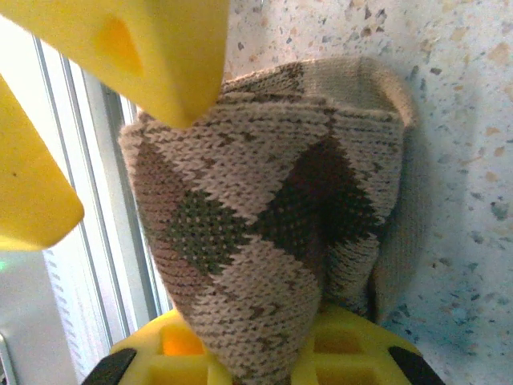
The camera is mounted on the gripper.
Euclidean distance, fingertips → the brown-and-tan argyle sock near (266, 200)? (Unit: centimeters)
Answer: 5.1 centimeters
